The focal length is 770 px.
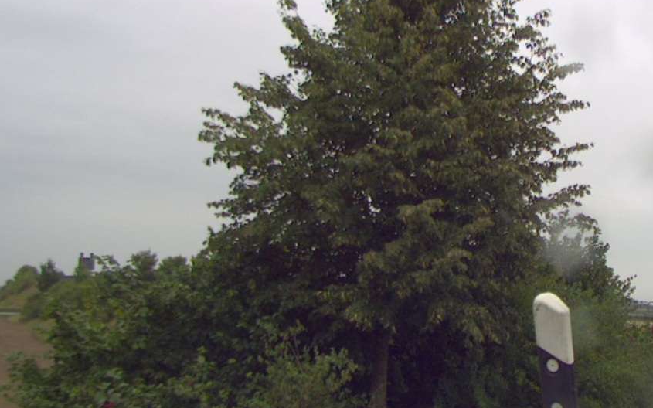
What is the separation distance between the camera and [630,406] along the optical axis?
33.1ft

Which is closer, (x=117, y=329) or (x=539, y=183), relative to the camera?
(x=539, y=183)

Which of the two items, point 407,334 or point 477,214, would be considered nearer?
point 477,214

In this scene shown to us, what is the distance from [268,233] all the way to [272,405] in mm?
1871

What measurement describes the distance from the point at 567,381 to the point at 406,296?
10.5 feet

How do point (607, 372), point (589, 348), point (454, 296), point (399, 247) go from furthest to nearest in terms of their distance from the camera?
point (589, 348) > point (607, 372) > point (454, 296) > point (399, 247)

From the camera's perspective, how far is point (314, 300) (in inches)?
334

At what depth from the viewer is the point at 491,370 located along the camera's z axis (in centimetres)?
1012

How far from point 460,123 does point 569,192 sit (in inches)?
70.5

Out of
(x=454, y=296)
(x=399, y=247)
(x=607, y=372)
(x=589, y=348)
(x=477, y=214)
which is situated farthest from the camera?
(x=589, y=348)

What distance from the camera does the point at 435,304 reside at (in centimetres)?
765

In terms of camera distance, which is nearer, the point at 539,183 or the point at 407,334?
the point at 539,183

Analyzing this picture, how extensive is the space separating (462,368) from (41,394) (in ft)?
16.7

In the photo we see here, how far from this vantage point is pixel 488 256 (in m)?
8.06

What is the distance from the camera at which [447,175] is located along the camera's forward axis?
316 inches

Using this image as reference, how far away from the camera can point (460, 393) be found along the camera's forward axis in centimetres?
955

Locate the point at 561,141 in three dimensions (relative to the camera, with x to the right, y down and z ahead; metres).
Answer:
(2.78, -0.72, 8.91)

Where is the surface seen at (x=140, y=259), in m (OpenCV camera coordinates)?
(-2.56, 0.76, 11.07)

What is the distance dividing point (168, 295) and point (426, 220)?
398 cm

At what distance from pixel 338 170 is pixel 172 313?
10.1 feet

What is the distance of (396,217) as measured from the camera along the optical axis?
8127 mm

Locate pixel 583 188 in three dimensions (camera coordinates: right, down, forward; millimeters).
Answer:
(3044, -199, 8871)

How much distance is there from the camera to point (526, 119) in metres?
8.98
